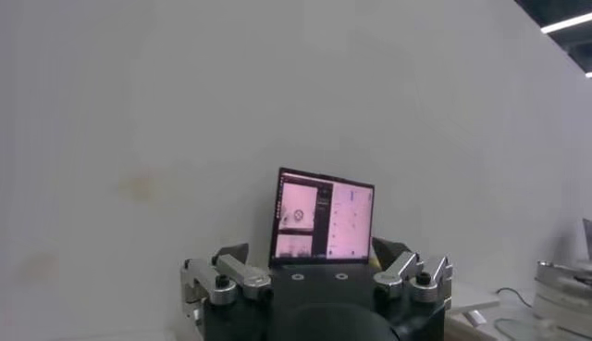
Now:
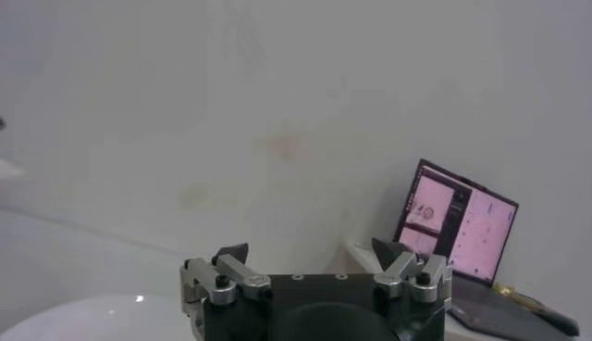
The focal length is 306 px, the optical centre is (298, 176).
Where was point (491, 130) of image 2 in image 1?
[339, 126]
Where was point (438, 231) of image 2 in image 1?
[312, 228]
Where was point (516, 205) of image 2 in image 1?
[372, 187]
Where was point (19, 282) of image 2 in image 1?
out of view
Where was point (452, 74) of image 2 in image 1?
[294, 83]
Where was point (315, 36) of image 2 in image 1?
[146, 66]
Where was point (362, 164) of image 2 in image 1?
[227, 184]
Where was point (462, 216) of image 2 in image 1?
[330, 209]
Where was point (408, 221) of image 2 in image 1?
[281, 227]
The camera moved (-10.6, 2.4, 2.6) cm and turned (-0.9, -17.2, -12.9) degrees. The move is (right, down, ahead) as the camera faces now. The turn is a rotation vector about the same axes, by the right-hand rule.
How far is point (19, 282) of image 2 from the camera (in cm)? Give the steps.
Same point in image 1: out of view, so can't triangulate
Depth by eye ≈ 43.1 cm
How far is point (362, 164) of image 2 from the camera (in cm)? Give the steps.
Same point in image 1: (227, 184)
Lens distortion: small
Without the rotation = (227, 184) rotated by (0.9, 17.2, 12.9) degrees = (320, 174)
Disparity in x = 320 - 362 = -42 px
Pixels from centre = 320 - 298 = 22 px
Depth = (focal length × move right - pixels from centre × move ahead) / disparity = (306 × (-10.6) - 22 × 2.6) / (-42) = (-3243.6 - 57.2) / (-42) = -3300.8 / (-42) = 78.6 cm
